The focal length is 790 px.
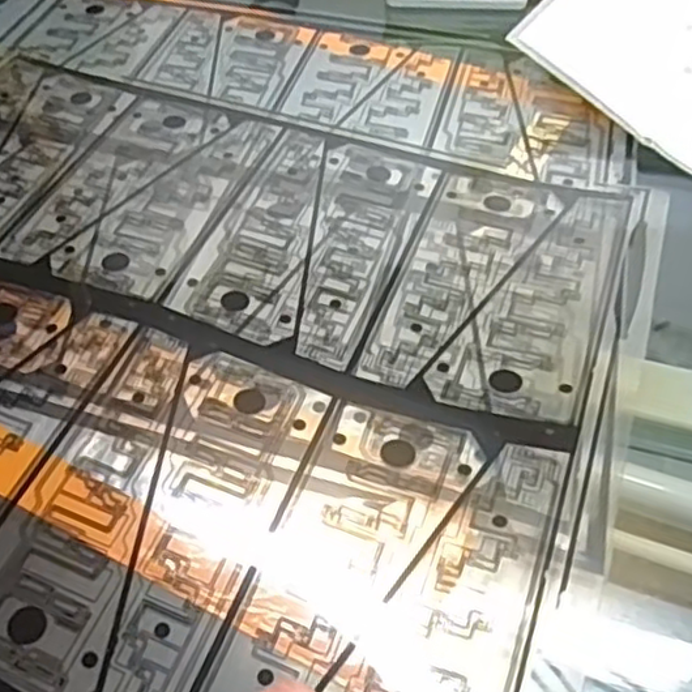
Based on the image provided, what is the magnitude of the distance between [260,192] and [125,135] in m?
0.098

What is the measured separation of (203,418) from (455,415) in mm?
105

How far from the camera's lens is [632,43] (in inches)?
18.35

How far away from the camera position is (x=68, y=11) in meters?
0.545

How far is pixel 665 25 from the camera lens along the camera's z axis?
1.550 ft

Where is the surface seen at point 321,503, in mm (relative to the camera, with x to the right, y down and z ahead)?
(-10, 61, 306)

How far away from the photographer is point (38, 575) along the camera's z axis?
282 mm

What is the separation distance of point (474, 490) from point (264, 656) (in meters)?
0.100

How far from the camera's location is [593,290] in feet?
1.248

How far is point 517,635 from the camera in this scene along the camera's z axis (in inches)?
10.37

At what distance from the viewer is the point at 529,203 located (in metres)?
0.424

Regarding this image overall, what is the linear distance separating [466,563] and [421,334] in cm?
11.3

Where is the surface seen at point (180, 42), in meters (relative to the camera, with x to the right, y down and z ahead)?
(-0.112, -0.205, 0.519)

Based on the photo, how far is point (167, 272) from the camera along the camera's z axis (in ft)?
1.249

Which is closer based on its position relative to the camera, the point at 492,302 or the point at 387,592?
the point at 387,592

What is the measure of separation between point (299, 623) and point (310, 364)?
0.378 feet

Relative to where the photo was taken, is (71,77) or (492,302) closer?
(492,302)

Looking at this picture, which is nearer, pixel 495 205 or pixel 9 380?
pixel 9 380

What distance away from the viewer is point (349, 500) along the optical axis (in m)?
0.307

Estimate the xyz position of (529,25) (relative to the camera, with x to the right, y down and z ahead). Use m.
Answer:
(0.105, -0.186, 0.462)

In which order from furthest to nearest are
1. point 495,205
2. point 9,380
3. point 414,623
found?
point 495,205 > point 9,380 > point 414,623

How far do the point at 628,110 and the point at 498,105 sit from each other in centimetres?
7.3

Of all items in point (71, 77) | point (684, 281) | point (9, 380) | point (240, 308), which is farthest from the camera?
point (684, 281)
